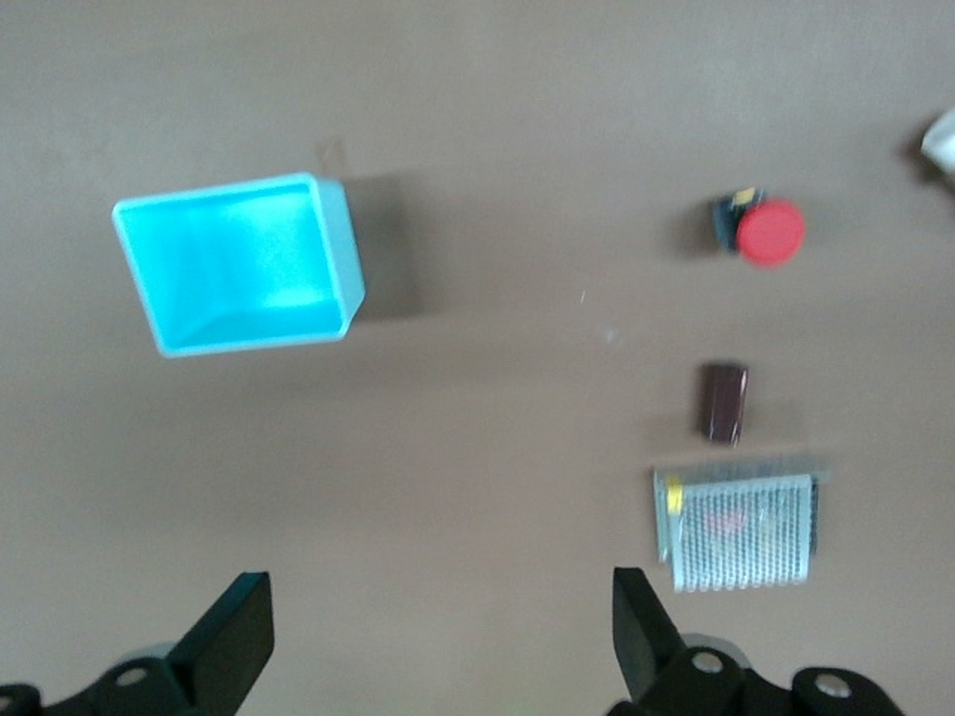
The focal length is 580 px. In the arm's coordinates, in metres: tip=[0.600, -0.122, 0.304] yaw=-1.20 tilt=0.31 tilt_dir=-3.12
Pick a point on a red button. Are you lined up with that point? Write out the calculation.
Red button: at (770, 231)
Going straight down, the gripper lands at: (510, 296)
Error right in the image ~ 0.162 m
Error up in the image ~ 0.060 m
Image right, in the arm's axes = (cos(yaw), sin(yaw)) = (cos(-1.20), sin(-1.20)) = (0.362, -0.932)
Image up, in the arm's axes = (-sin(yaw), cos(yaw)) = (0.932, 0.362)
Move = error right * image right + error up * image up = 0.162 * (0.362, -0.932) + 0.060 * (0.932, 0.362) = (0.115, -0.129) m
Goal = tip + move = (0.600, -0.122) + (0.115, -0.129) = (0.715, -0.251) m
Distance to move = sqrt(0.115**2 + (-0.129)**2) = 0.173 m
Lined up (within 0.02 m)? 0.173 >= 0.02, so no
